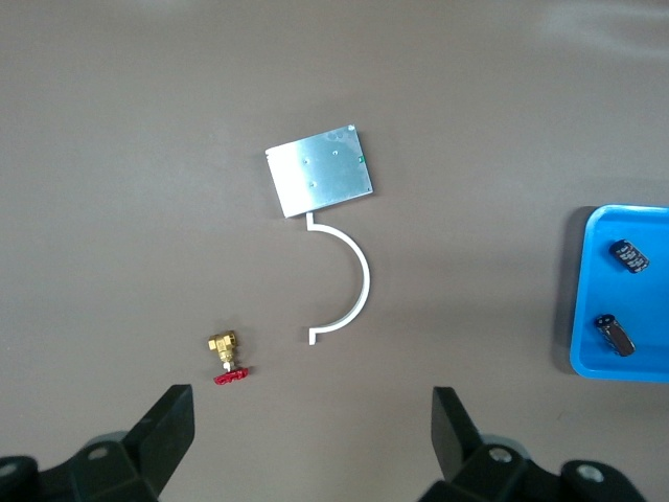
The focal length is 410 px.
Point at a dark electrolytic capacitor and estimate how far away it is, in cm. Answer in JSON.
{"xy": [623, 250], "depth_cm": 59.4}
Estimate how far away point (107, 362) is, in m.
0.64
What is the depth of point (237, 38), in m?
0.59
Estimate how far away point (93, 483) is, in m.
0.09
